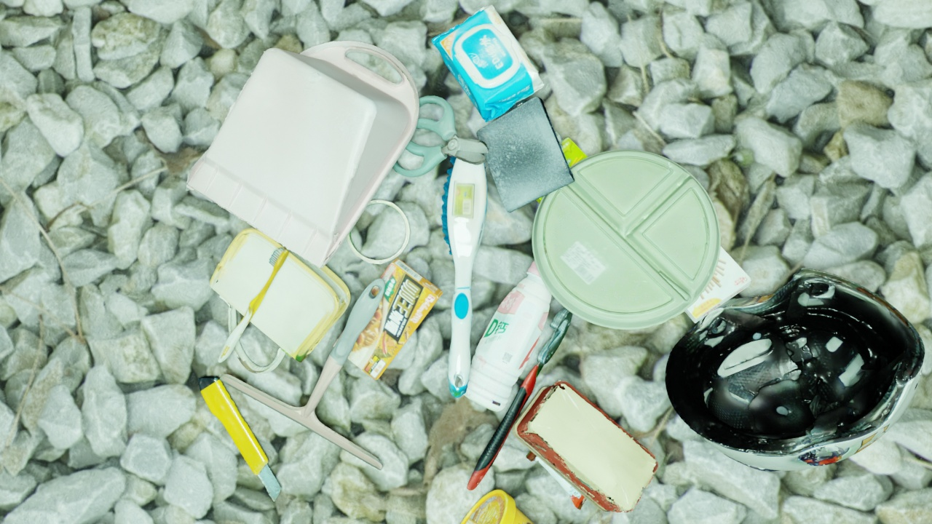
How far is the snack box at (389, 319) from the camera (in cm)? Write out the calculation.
Edge pixels: (420, 275), (354, 365)
Actual size parallel to the image plane: about 14.5 cm
Apparent size = sqrt((420 - 354)^2 + (365 - 275)^2) = 112 px
Focal length: about 670 px
Distance = focal length * actual size / apparent size = 670 * 14.5 / 112 = 86.7 cm
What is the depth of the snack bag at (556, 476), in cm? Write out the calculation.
Edge pixels: (529, 451), (582, 505)
Actual size parallel to the image plane: about 10.0 cm
Apparent size = sqrt((582 - 529)^2 + (505 - 451)^2) = 76 px
Distance = focal length * actual size / apparent size = 670 * 10.0 / 76 = 88.2 cm
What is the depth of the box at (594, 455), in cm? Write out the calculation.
Edge pixels: (529, 404), (641, 495)
Actual size parallel to the image plane: about 18.3 cm
Apparent size = sqrt((641 - 529)^2 + (495 - 404)^2) = 144 px
Distance = focal length * actual size / apparent size = 670 * 18.3 / 144 = 85.1 cm
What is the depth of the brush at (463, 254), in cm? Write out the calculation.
Edge pixels: (470, 163), (451, 394)
Actual size parallel to the image plane: about 29.3 cm
Apparent size = sqrt((470 - 451)^2 + (394 - 163)^2) = 232 px
Distance = focal length * actual size / apparent size = 670 * 29.3 / 232 = 84.6 cm
